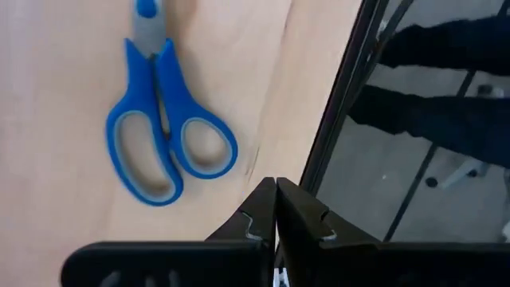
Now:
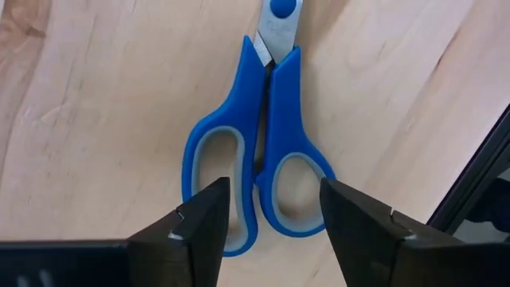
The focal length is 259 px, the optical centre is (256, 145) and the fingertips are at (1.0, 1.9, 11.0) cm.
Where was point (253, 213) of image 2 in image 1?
[175, 170]
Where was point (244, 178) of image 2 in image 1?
[158, 145]
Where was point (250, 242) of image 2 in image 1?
[179, 191]
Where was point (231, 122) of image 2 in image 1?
[135, 106]
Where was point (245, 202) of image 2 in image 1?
[165, 164]
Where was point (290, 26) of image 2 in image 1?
[159, 23]
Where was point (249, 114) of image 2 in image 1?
[146, 97]
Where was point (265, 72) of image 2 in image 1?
[149, 62]
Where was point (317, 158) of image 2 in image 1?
[211, 118]
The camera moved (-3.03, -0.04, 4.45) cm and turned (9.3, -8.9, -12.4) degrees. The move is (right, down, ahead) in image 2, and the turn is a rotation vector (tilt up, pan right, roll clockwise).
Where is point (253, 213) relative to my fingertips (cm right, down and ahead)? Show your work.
Same point in image 1: (175, 170)
Lens distortion: small
Corrected for the turn = (175, 170) rotated by (-9.3, 8.9, 12.4) degrees = (208, 198)
Shift in x = 208 − 253 = -45 px
Pixels from centre = 208 − 256 = -48 px
Depth = (focal length × move right − pixels from centre × move ahead) ÷ shift = (259 × (-3.03) − (-48) × 4.45) ÷ (-45) = (-784.77 − (-213.6)) ÷ (-45) = -571.17 ÷ (-45) = 12.7 cm
Right of the camera = (x − centre x) × depth ÷ focal length = (253 − 256) × 12.7 ÷ 259 = -0.1 cm
Down from the camera = (y − centre y) × depth ÷ focal length = (213 − 145) × 12.7 ÷ 259 = 3.3 cm
Offset = (right, down, depth) − fingertips = (-0.1, 3.3, 12.7) − (1.0, 1.9, 11.0) = (-1.1, 1.4, 1.7) cm
Would the fingertips close on that exact spot? no
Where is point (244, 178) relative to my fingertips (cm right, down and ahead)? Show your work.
Same point in image 1: (158, 145)
Lens distortion: small
Corrected for the turn = (158, 145) rotated by (-9.3, 8.9, 12.4) degrees = (199, 170)
Shift in x = 199 − 244 = -45 px
Pixels from centre = 199 − 256 = -57 px
Depth = (focal length × move right − pixels from centre × move ahead) ÷ shift = (259 × (-3.03) − (-57) × 4.45) ÷ (-45) = (-784.77 − (-253.65)) ÷ (-45) = -531.12 ÷ (-45) = 11.8 cm
Right of the camera = (x − centre x) × depth ÷ focal length = (244 − 256) × 11.8 ÷ 259 = -0.5 cm
Down from the camera = (y − centre y) × depth ÷ focal length = (178 − 145) × 11.8 ÷ 259 = 1.5 cm
Offset = (right, down, depth) − fingertips = (-0.5, 1.5, 11.8) − (1.0, 1.9, 11.0) = (-1.5, -0.4, 0.8) cm
Would the fingertips close on that exact spot? maybe
